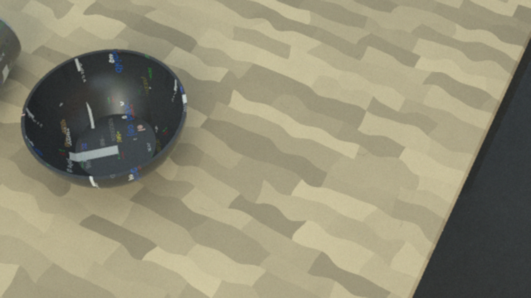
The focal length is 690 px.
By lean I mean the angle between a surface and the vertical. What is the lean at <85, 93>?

Approx. 36 degrees.

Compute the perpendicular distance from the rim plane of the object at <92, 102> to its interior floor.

Approx. 3.7cm.

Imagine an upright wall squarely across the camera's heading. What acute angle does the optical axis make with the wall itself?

Approx. 34 degrees.

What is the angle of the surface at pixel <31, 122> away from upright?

Approx. 15 degrees.

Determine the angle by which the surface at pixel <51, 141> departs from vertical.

Approx. 37 degrees.

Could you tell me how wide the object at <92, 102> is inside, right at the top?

Approx. 9.3cm.

